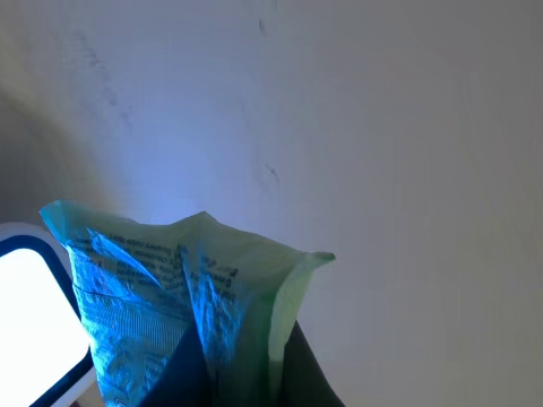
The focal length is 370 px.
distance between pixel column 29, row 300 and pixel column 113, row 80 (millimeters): 119
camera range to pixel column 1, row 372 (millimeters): 151
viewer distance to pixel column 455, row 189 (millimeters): 209
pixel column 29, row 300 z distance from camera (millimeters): 168
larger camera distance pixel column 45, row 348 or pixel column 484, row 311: pixel column 484, row 311
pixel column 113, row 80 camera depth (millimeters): 187
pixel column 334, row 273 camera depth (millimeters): 225
